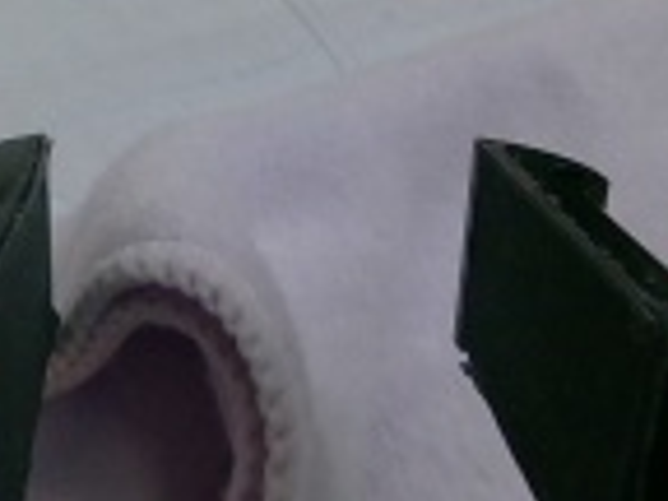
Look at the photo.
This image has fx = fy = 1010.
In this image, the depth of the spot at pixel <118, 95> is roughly 18.9 cm.
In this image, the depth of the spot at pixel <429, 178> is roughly 20.5 cm.
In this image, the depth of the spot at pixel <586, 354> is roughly 8.6 cm.
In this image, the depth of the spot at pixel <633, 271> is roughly 8.3 cm.
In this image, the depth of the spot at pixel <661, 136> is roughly 24.8 cm.
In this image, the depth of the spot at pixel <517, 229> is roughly 9.8 cm.
